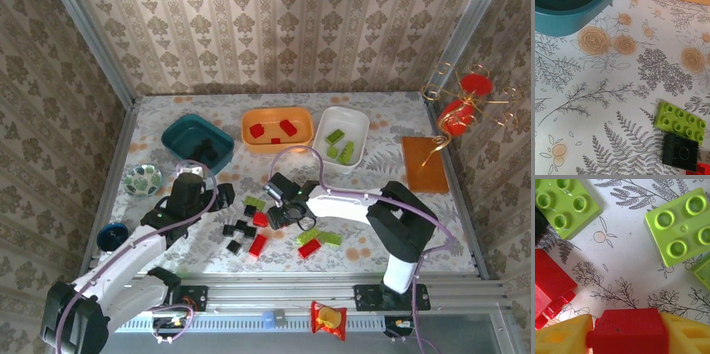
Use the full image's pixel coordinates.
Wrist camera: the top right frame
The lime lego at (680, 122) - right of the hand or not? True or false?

true

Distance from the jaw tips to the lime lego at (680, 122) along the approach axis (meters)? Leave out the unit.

0.101

